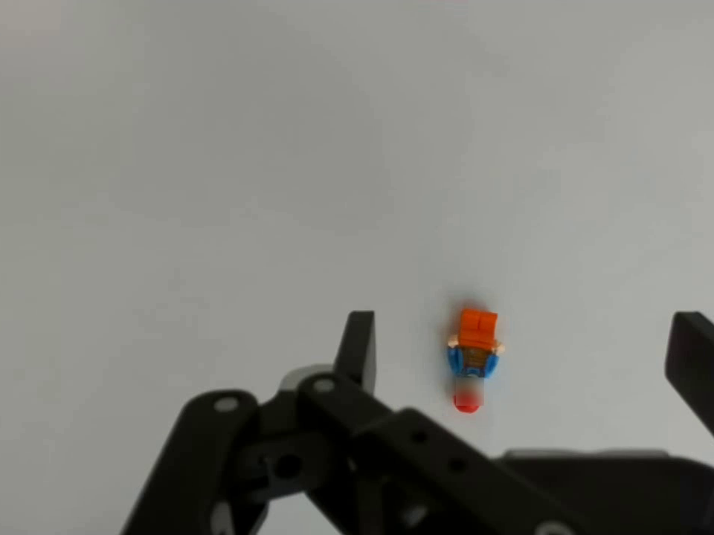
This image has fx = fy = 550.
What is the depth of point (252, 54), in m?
0.25
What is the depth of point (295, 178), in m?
0.24
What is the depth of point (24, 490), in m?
0.21
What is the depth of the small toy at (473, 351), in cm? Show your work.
Physical span ≈ 4.2 cm
Edge pixels: (453, 400), (489, 312)
Apparent span = √((489 - 453)² + (400 - 312)²) = 95 px
Depth = focal length × physical span / apparent span = 550 × 4.2 / 95 = 24.3 cm
